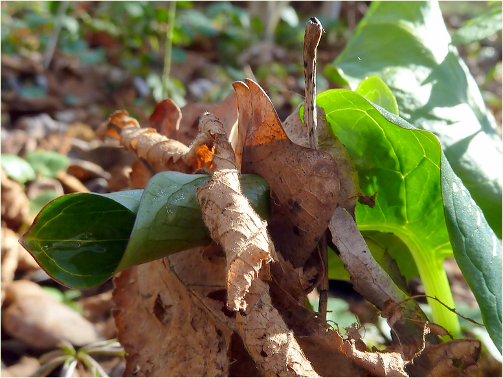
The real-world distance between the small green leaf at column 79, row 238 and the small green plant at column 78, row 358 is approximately eleven centimetres.
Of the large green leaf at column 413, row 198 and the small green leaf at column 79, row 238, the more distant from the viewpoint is the large green leaf.
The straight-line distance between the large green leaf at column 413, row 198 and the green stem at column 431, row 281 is three centimetres.
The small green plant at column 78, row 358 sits twenty-seven centimetres from the camera.
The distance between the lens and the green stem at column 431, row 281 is twenty-three centimetres.
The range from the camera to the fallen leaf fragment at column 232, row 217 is seventeen centimetres.
